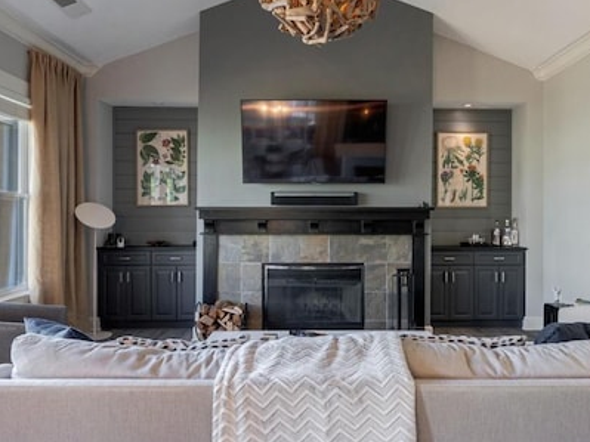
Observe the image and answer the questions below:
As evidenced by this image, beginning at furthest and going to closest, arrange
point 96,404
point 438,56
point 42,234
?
point 438,56 > point 42,234 > point 96,404

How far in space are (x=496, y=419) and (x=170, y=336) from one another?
13.9 feet

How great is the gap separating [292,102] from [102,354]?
12.0 ft

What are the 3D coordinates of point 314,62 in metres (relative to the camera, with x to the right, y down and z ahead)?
(0.20, -1.65, 5.14)

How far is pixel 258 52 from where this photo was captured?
203 inches

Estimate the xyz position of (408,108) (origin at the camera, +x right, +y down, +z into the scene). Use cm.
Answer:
(119, -118, 515)

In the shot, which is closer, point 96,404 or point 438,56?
point 96,404

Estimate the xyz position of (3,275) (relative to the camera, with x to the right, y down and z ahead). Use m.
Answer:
(-2.53, 0.47, 4.41)

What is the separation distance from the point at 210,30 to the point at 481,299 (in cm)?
417

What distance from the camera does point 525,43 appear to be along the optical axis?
4964mm

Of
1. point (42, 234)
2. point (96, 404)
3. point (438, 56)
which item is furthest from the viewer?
point (438, 56)

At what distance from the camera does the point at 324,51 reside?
513 cm

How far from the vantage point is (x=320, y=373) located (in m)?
1.62

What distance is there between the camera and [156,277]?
18.6 ft

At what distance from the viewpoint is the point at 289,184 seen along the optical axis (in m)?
5.12

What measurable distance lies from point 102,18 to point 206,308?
9.48 feet

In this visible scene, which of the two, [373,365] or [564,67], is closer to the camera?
[373,365]

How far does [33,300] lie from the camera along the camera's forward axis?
4590mm

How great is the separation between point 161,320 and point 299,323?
1.63 metres

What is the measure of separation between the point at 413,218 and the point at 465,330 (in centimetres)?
151

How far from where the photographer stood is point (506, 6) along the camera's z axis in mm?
4436

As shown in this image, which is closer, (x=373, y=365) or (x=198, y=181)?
(x=373, y=365)

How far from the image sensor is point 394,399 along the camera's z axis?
156 cm
